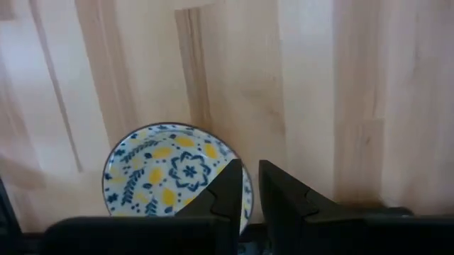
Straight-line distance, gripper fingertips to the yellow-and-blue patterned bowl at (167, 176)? Approx. 0.133 m.
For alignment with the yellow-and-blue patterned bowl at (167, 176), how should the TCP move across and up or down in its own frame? 0.069 m to the left, 0.064 m down.
